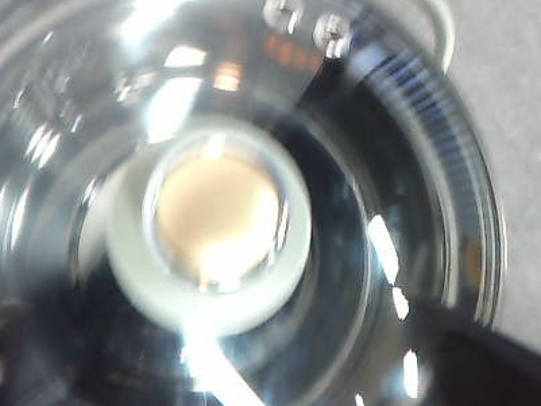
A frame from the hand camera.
Weighing the lid at (27, 142) against pixel (278, 205) for camera distance, the nearer is pixel (278, 205).
From the lens, pixel (483, 256) is about 262 mm away.
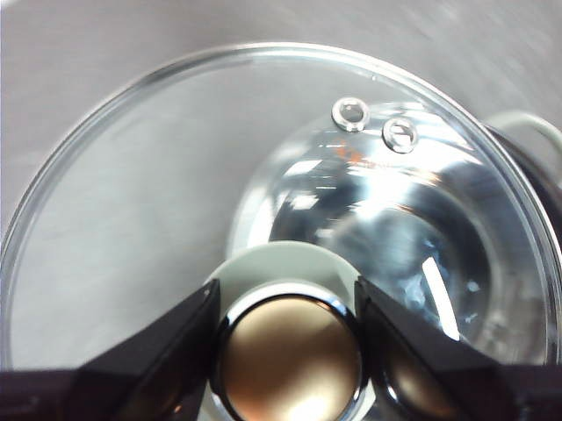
From the lens, the lid at (168, 194) is about 439 mm away.
